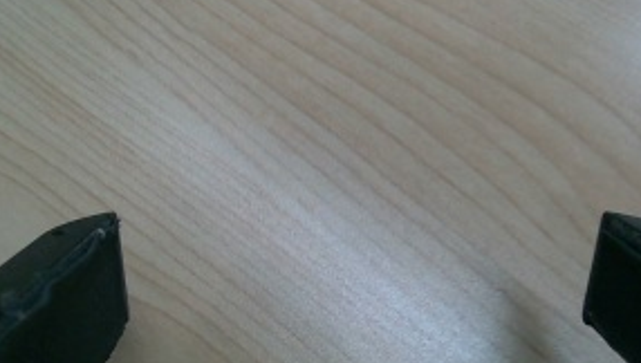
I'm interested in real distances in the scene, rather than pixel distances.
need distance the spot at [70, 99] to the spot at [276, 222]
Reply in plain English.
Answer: Around 7.4 centimetres, point to point.
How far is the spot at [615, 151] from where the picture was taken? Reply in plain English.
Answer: Close to 13.3 centimetres.
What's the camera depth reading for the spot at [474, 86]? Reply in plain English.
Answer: Depth: 14.4 centimetres.
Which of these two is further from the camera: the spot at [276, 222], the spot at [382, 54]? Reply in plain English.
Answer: That's the spot at [382, 54].
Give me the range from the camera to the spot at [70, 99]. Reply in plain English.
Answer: Looks like 14.3 centimetres.
